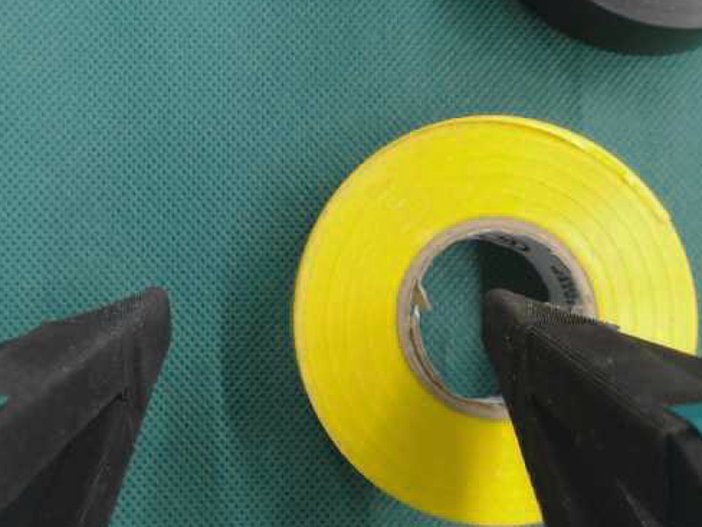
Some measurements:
Between the glossy yellow tape roll at column 356, row 311 and pixel column 66, row 516, the one that comes first in depth is pixel column 66, row 516.
For pixel column 560, row 412 versus pixel column 308, row 0, the deeper object is pixel column 308, row 0.
Judging by eye, pixel column 561, row 159 is 7 inches from the camera.
The image puts pixel column 384, row 383 at a depth of 6 inches.
The image puts pixel column 489, row 326 at a depth of 6 inches.
The scene depth at pixel column 204, row 496 is 7 inches.
The distance from pixel column 384, row 383 to pixel column 66, row 516 is 2 inches.
